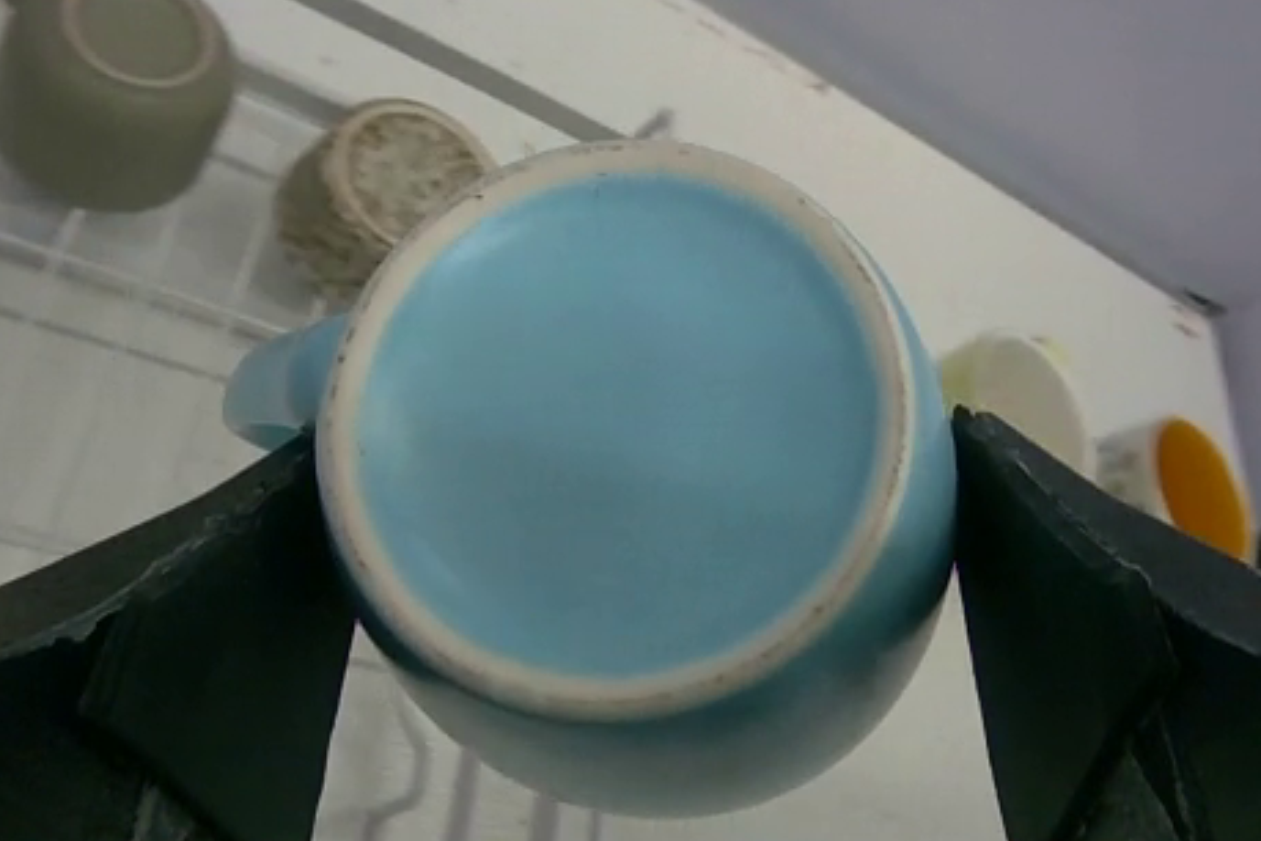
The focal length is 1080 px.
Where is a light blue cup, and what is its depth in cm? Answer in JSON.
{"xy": [619, 443], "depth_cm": 9.9}
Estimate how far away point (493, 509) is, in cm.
9.8
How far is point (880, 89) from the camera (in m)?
0.727
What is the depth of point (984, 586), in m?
0.120
